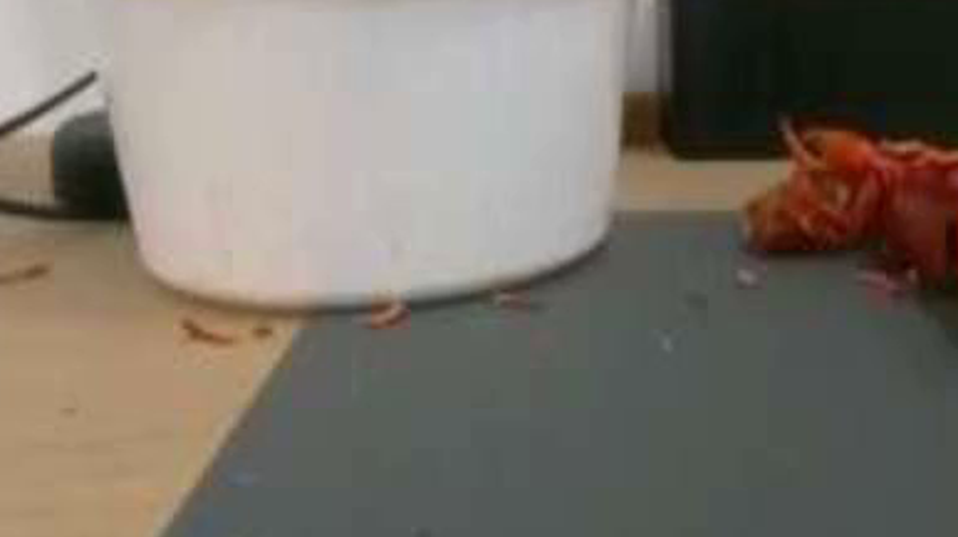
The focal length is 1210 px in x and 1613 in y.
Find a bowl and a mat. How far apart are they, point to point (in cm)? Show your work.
Bowl: pixel (355, 112), depth ≈ 39.1 cm
Mat: pixel (649, 528), depth ≈ 27.3 cm
Difference in the image plane ≈ 13.4 cm
Depth difference = 39.1 − 27.3 = 11.8 cm
Total distance = √(difference in the image plane² + depth difference²) = √(13.4² + 11.8²) = 17.9 cm
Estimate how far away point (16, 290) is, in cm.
45.7
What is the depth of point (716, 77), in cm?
66.6
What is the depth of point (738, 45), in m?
0.662
